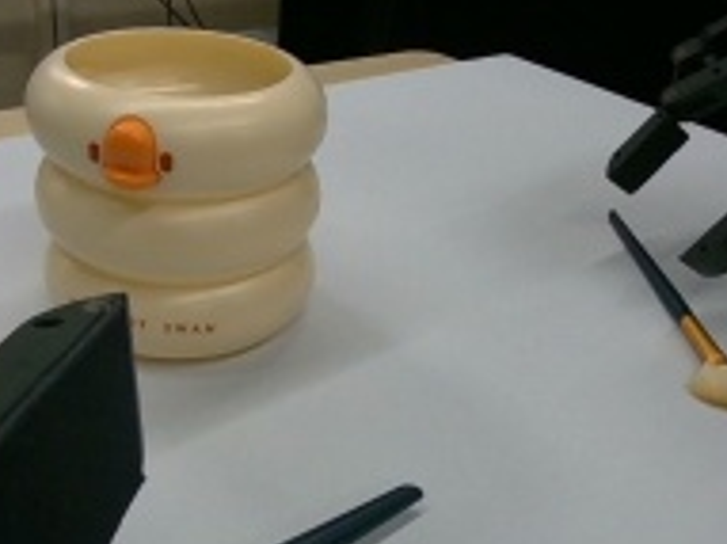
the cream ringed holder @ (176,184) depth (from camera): 260 mm
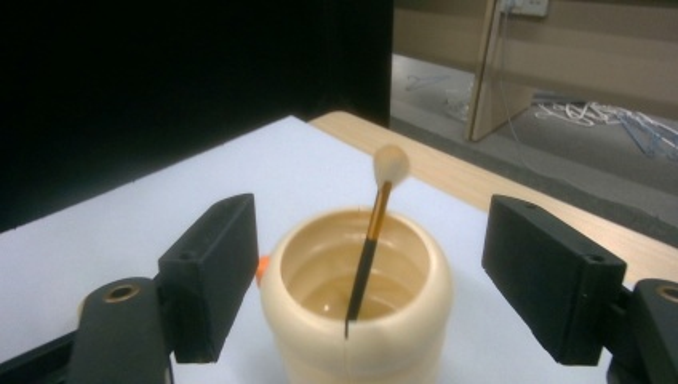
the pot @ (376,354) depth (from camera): 150 mm
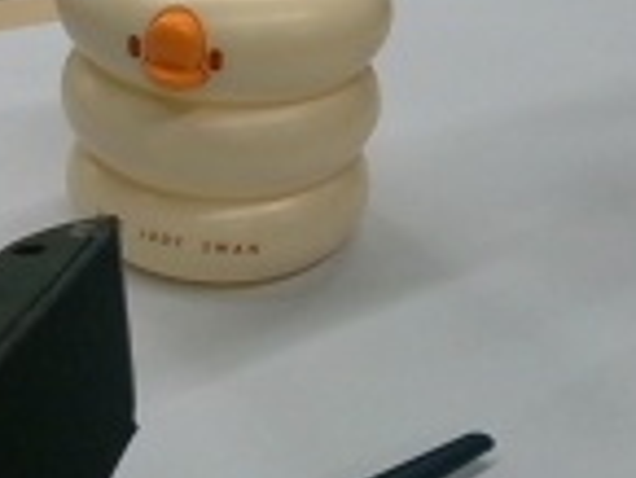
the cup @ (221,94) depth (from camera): 268 mm
